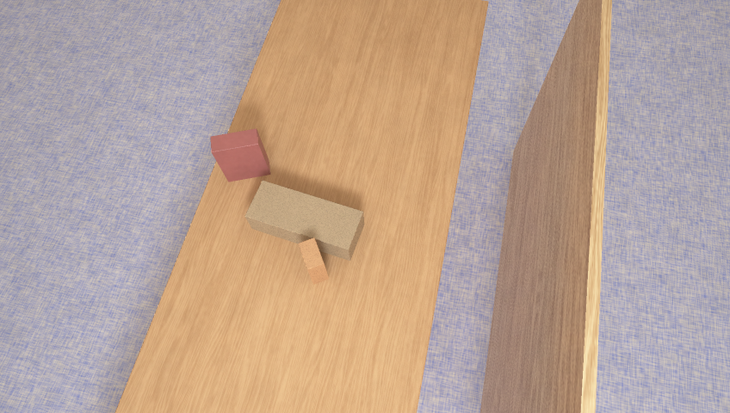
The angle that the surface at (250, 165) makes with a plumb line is 0°.
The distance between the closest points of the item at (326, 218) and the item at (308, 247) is 0.7 cm.
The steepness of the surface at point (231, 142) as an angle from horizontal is 0°.
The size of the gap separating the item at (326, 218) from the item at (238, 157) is 4.8 cm.
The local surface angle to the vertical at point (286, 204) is 90°.
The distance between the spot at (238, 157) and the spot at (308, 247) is 25.4 cm.
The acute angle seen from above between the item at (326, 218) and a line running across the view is 20°.
